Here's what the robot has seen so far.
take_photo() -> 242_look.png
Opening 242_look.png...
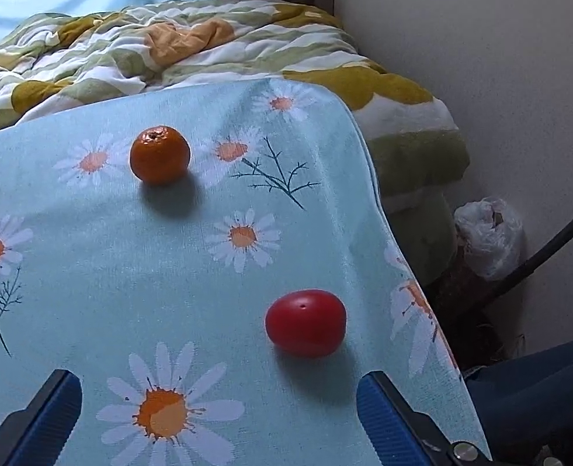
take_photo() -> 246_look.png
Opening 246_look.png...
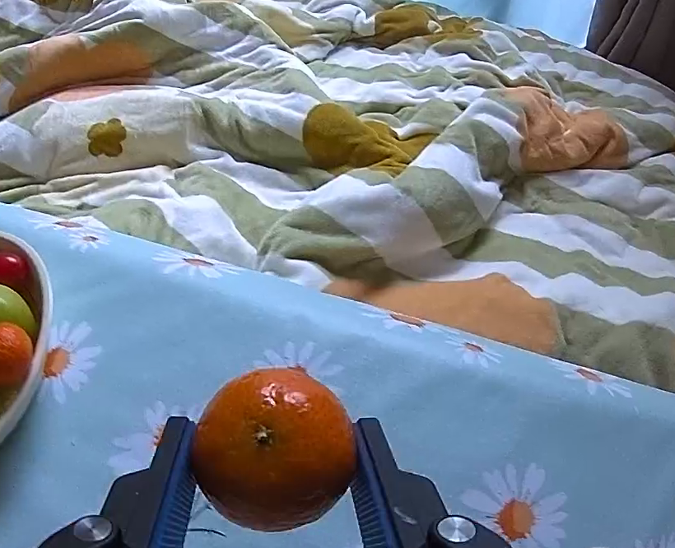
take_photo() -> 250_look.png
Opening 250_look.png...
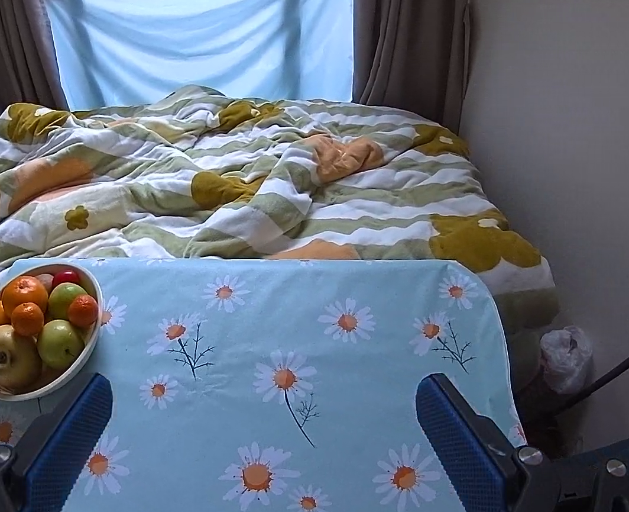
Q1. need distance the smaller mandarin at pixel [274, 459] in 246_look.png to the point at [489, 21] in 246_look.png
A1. The segment joining the smaller mandarin at pixel [274, 459] in 246_look.png and the point at [489, 21] in 246_look.png has a length of 1.128 m.

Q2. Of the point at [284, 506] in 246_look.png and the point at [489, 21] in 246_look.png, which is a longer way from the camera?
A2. Between the point at [284, 506] in 246_look.png and the point at [489, 21] in 246_look.png, the one lying at greater depth is the point at [489, 21] in 246_look.png.

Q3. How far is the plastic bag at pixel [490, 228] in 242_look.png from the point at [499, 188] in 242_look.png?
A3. The Euclidean distance from the plastic bag at pixel [490, 228] in 242_look.png to the point at [499, 188] in 242_look.png measures 0.089 m.

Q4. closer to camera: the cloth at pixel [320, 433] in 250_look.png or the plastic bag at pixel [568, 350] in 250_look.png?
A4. Comparing how far the cloth at pixel [320, 433] in 250_look.png and the plastic bag at pixel [568, 350] in 250_look.png are from the camera, the nearer is the cloth.

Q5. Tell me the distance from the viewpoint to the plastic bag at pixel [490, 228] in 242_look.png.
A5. In camera coordinates, the plastic bag at pixel [490, 228] in 242_look.png has a depth of 0.593 m.

